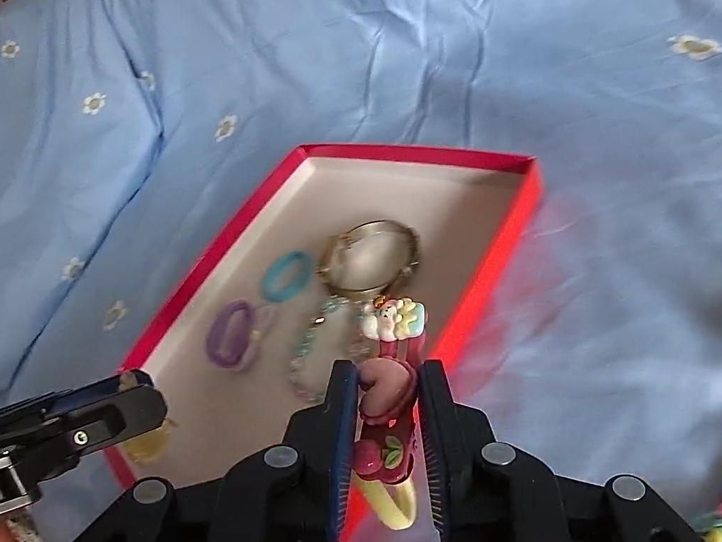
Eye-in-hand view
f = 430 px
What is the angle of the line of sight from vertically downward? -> 50 deg
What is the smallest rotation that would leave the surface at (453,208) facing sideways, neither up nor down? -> 88 deg
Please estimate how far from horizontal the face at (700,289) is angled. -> 0 deg
